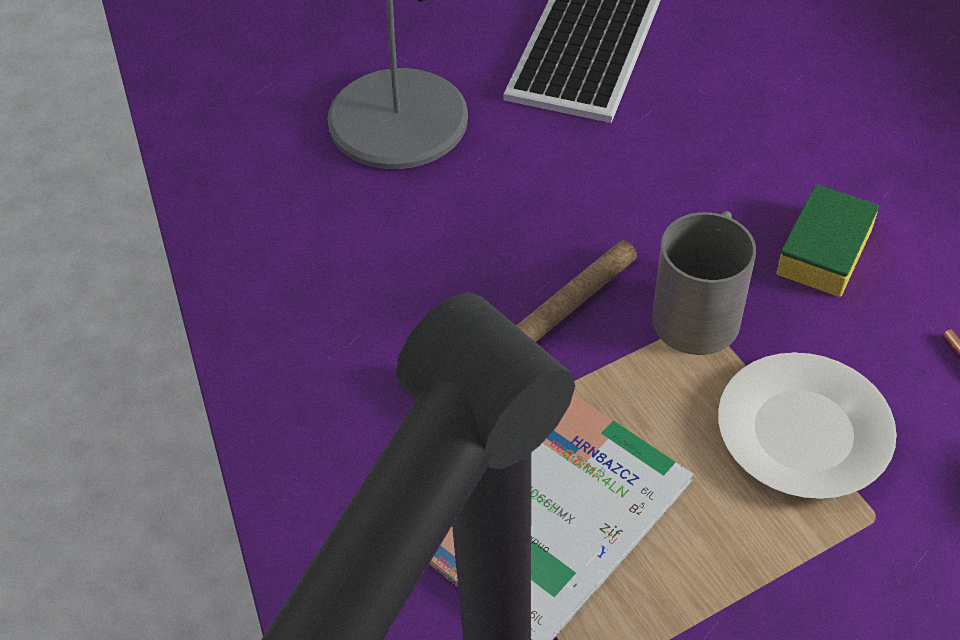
1. Next: depth of point (292, 141) minus depth of the plate at (807, 425). Measure in feet.
0.9 ft
2. Next: depth of point (112, 82) minus depth of point (314, 244). Measure in feet.
4.7 ft
3. Next: depth of the sponge at (827, 240) minus depth of point (378, 500). Measure in feet.
2.6 ft
4. In this picture, how far from the camera is the mug at (698, 302)? Measure in feet.
4.0 ft
5. Need the closer of point (329, 122) and point (395, 400) to the camera.
Point (395, 400)
6. So how far away from us is point (712, 43) in this picture? Measure in feet.
5.1 ft
7. For the log: distance between point (314, 244) and the sponge at (827, 240)? Measure in feet.
1.7 ft
8. Length of the straight line joining the mug at (698, 302) and the plate at (807, 425)? Measure in feet.
0.5 ft
